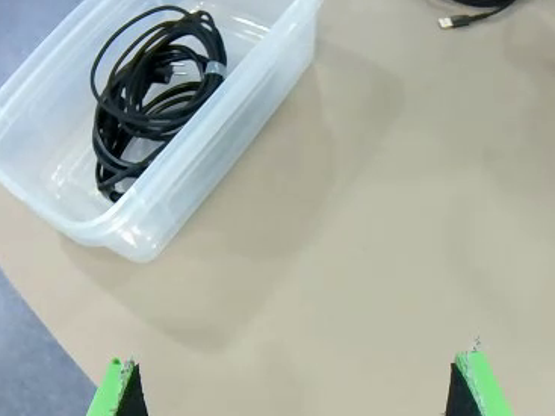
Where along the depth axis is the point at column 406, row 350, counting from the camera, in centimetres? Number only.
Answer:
42.3
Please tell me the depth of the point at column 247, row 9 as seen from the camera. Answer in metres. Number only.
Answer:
0.588
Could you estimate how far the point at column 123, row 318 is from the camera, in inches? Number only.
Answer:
18.7
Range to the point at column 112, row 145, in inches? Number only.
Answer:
20.7
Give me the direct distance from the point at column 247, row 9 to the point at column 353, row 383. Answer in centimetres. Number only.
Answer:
41.1
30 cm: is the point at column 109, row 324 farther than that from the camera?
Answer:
yes
